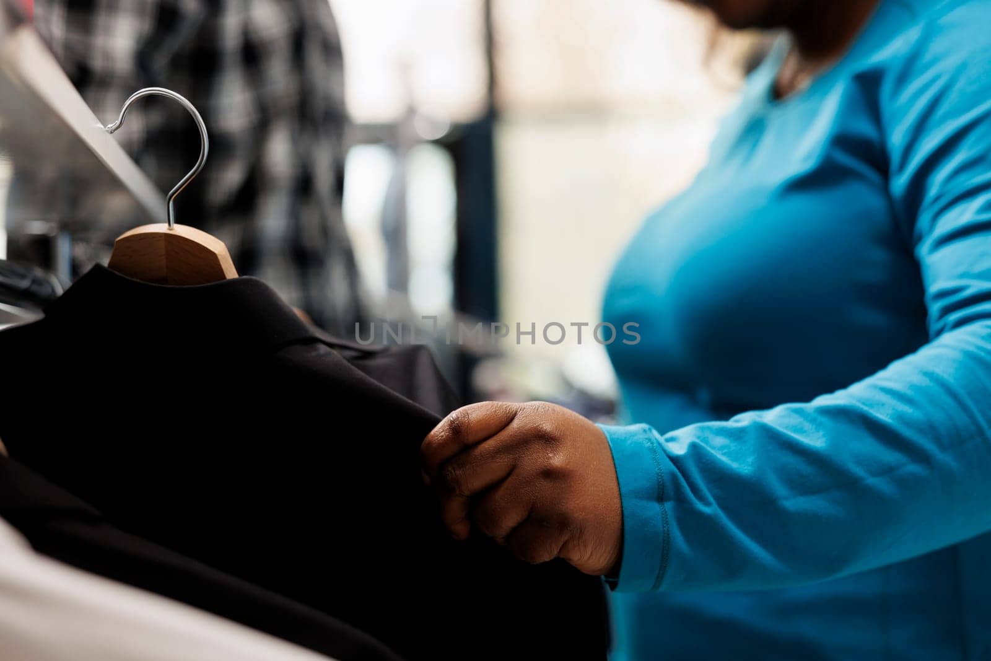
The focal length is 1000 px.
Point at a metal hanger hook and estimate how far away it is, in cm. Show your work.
Location: (201, 139)
Opposite edges: (151, 87), (174, 226)
Apparent size = sqrt((174 - 151)^2 + (226 - 87)^2) = 141 px
Actual size ≈ 6.8 cm
Depth = focal length * actual size / apparent size = 1000 * 6.8 / 141 = 48.2 cm
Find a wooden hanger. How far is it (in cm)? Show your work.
Location: (171, 238)
Opposite edges: (161, 87), (174, 284)
Apparent size = sqrt((174 - 161)^2 + (284 - 87)^2) = 197 px
Actual size ≈ 9.4 cm
Depth = focal length * actual size / apparent size = 1000 * 9.4 / 197 = 47.7 cm
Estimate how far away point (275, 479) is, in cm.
46.9
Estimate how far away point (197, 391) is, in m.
0.467
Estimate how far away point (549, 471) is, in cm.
42.7
